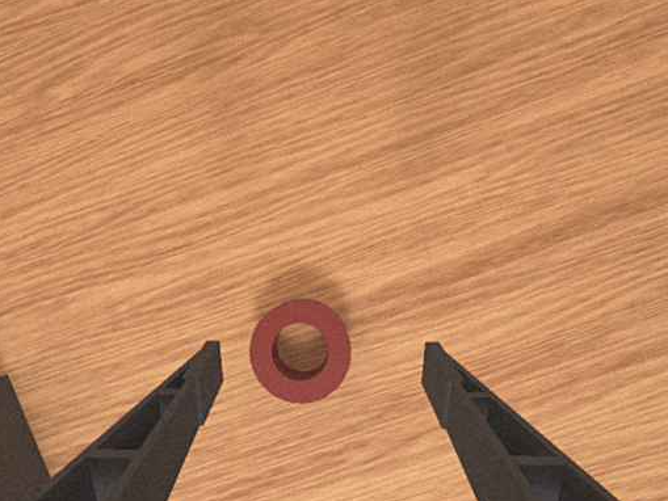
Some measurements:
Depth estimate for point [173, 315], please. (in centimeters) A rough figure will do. Roughly 21 centimeters
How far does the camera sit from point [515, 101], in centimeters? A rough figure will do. Roughly 22 centimeters
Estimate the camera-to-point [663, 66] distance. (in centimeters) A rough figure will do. Roughly 22 centimeters
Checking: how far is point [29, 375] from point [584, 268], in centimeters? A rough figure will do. Roughly 35 centimeters
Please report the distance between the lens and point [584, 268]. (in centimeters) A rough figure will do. Roughly 21 centimeters
